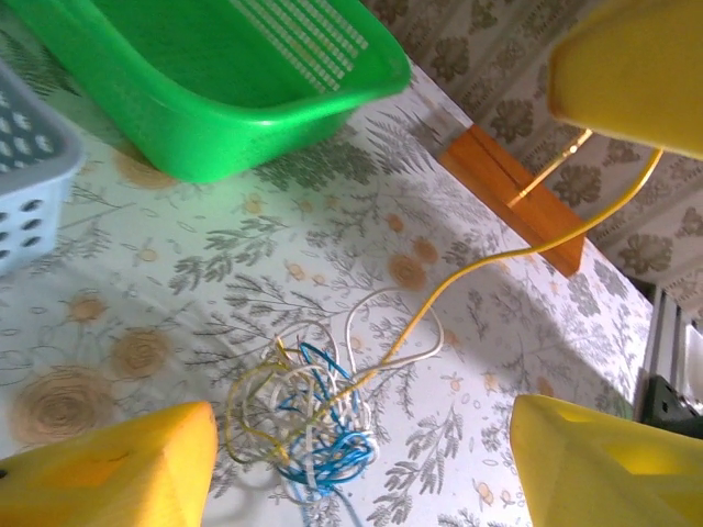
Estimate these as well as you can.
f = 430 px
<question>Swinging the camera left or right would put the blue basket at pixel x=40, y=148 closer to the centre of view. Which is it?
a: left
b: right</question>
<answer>a</answer>
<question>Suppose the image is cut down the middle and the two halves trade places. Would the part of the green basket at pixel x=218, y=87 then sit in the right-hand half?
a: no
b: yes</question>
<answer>b</answer>
